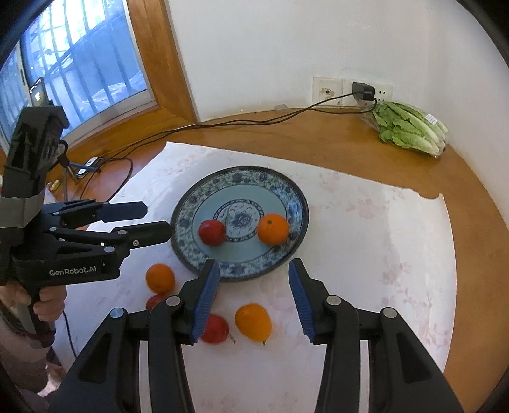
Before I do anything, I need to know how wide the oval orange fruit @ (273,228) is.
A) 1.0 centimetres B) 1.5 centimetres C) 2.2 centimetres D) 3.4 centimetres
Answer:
D)
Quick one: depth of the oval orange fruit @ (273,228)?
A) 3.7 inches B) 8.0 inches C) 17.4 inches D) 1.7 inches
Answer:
B)
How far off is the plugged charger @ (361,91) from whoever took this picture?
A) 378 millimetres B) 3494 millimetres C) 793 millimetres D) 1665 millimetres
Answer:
A)
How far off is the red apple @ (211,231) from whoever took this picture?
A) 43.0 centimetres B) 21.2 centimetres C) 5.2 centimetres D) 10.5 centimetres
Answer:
B)
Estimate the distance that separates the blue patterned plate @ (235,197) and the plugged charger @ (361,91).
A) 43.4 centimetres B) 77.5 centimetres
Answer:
A)
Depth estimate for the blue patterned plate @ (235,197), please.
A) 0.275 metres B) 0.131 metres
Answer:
A)
